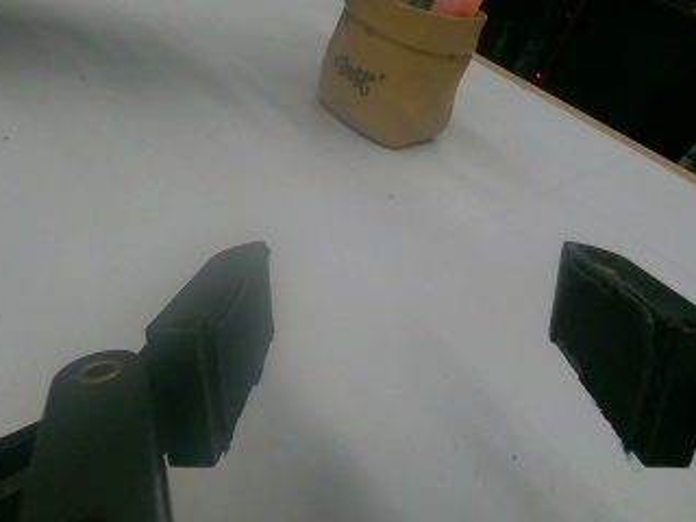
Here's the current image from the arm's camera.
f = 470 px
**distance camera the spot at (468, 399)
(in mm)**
Around 155 mm.

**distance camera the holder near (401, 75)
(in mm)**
Around 250 mm.

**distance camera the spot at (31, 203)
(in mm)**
Around 178 mm.

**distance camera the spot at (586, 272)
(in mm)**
Around 83 mm.

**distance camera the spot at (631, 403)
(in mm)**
Around 71 mm.

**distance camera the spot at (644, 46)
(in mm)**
Around 1444 mm.

